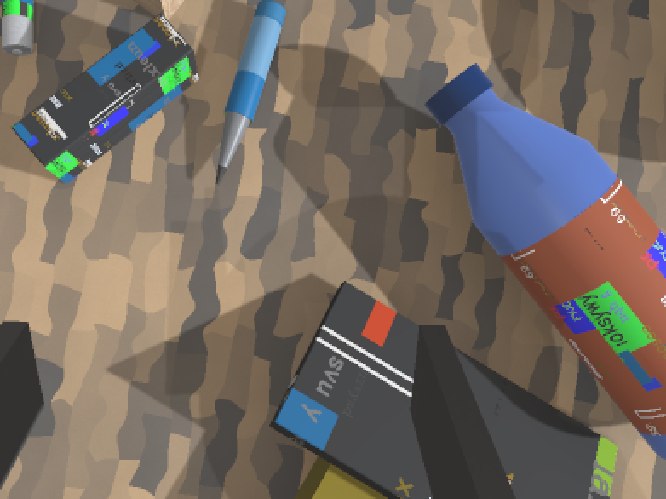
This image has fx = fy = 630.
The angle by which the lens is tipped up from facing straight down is 10 degrees.
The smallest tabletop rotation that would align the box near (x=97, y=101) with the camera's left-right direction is 41 degrees.
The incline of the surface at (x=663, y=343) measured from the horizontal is 23 degrees.
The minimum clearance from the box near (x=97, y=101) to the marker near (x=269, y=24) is 0.018 m.
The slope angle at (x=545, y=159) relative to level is 25 degrees.
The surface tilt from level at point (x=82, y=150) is 90 degrees.
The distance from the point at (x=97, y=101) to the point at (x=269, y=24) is 0.094 m.
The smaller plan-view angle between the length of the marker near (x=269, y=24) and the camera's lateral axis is 74 degrees.
